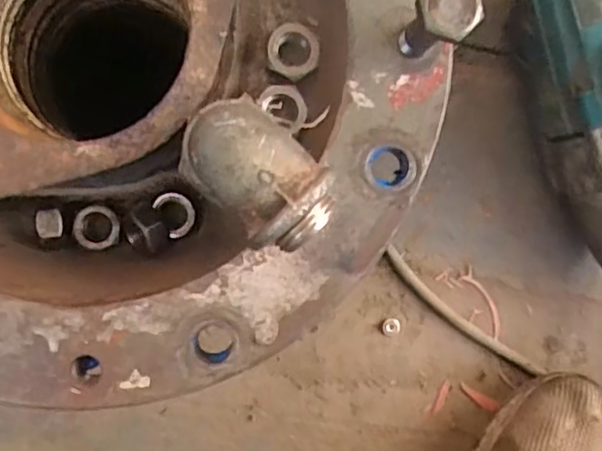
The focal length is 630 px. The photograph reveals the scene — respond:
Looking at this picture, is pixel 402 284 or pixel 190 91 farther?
pixel 402 284

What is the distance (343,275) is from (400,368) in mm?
297

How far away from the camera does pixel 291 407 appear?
0.486 metres

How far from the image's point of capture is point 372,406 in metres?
0.492

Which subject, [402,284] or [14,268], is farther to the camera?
[402,284]

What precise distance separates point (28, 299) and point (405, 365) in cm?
34.1

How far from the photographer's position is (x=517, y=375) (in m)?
0.498

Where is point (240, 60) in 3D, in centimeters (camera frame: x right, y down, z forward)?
(-2.2, -6.0, 23.0)

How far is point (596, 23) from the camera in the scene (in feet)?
1.386

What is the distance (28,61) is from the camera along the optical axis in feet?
0.859

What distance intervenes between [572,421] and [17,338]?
1.280 ft

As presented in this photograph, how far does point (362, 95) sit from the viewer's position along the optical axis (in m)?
0.218

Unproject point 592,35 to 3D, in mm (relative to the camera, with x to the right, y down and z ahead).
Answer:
(193, -126, 420)

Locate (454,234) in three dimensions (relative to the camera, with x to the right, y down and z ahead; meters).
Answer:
(0.119, 0.007, 0.492)

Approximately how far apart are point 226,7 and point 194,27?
0.012m

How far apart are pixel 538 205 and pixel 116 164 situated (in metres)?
0.382

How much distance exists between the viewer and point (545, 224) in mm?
494

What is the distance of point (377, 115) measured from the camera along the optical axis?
0.219 m

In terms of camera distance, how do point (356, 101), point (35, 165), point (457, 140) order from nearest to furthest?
1. point (35, 165)
2. point (356, 101)
3. point (457, 140)

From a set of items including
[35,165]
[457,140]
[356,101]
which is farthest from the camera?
[457,140]

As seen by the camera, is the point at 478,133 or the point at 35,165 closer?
the point at 35,165

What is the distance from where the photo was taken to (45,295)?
216 millimetres
